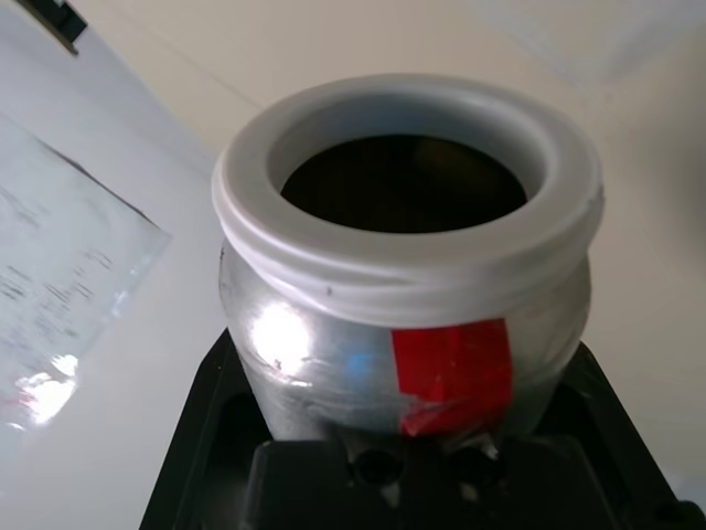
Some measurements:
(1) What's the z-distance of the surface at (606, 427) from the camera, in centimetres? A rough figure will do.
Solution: 7 cm
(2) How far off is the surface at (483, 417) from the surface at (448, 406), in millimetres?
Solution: 7 mm
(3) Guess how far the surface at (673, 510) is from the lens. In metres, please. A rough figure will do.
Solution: 0.06 m
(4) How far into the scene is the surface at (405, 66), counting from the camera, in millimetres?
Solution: 210 mm
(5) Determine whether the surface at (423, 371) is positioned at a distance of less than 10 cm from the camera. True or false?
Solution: true
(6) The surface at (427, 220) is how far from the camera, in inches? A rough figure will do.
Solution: 3 in
